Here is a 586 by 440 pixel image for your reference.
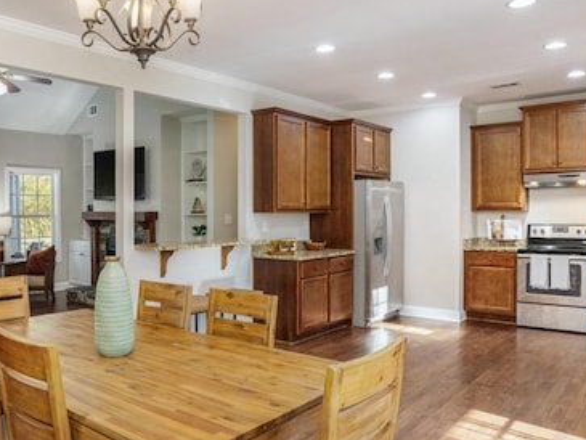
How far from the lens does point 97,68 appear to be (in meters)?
3.95

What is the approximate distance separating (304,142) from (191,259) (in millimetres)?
1841

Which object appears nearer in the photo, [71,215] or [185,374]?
[185,374]

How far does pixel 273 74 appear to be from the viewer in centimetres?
512

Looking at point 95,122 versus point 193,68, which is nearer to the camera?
point 193,68

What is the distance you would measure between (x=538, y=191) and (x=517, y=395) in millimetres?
3338

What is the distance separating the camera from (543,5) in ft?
11.5

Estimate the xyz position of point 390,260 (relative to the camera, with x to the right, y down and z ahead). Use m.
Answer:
(1.15, 0.49, 6.46)

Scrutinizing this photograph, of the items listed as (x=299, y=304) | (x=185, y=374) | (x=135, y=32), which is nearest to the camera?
(x=185, y=374)

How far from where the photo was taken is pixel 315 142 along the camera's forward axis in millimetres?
5968

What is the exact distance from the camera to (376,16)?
3.62 meters

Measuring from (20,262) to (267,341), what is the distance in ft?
20.7

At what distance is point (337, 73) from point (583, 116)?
2.83 m

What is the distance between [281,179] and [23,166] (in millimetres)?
5047

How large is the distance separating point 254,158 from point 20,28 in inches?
103

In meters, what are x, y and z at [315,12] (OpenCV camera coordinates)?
(0.14, -1.38, 3.50)

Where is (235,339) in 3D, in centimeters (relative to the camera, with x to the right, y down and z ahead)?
(-28, 55, 243)

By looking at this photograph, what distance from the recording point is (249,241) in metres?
5.53

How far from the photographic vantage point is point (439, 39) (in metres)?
4.14

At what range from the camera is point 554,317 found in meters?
6.02

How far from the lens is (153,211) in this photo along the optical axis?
7.39 metres

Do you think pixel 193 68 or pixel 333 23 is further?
pixel 193 68

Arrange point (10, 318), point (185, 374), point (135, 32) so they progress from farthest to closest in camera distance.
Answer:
point (10, 318), point (135, 32), point (185, 374)
